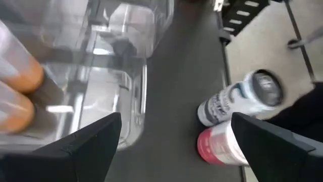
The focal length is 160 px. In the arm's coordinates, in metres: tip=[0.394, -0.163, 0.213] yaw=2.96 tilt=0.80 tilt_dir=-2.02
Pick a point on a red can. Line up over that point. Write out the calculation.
Red can: at (221, 146)
Where the gripper would land: (136, 149)
Offset right in the image ≈ 0.112 m
Offset up in the image ≈ -0.003 m
Image right, in the arm's axes = (cos(yaw), sin(yaw)) = (cos(2.96), sin(2.96)) = (-0.984, 0.181)
Image up, in the arm's axes = (-sin(yaw), cos(yaw)) = (-0.181, -0.984)
Move = offset right × image right + offset up × image up = 0.112 × (-0.984, 0.181) + (-0.003) × (-0.181, -0.984) = (-0.110, 0.023) m
Target = tip + move = (0.394, -0.163) + (-0.110, 0.023) = (0.284, -0.140) m
Distance to move = √((-0.110)² + 0.023²) = 0.112 m
Lined up to begin with (within 0.02 m)? 0.112 ≥ 0.02, so no
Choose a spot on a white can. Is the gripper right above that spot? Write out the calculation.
White can: at (237, 98)
Where the gripper would land: (136, 149)
Offset right in the image ≈ 0.119 m
Offset up in the image ≈ 0.057 m
Image right, in the arm's axes = (cos(yaw), sin(yaw)) = (cos(2.96), sin(2.96)) = (-0.984, 0.181)
Image up, in the arm's axes = (-sin(yaw), cos(yaw)) = (-0.181, -0.984)
Move = offset right × image right + offset up × image up = 0.119 × (-0.984, 0.181) + 0.057 × (-0.181, -0.984) = (-0.127, -0.035) m
Target = tip + move = (0.394, -0.163) + (-0.127, -0.035) = (0.267, -0.198) m
Distance to move = √((-0.127)² + (-0.035)²) = 0.132 m
Lined up (within 0.02 m)? 0.132 ≥ 0.02, so no
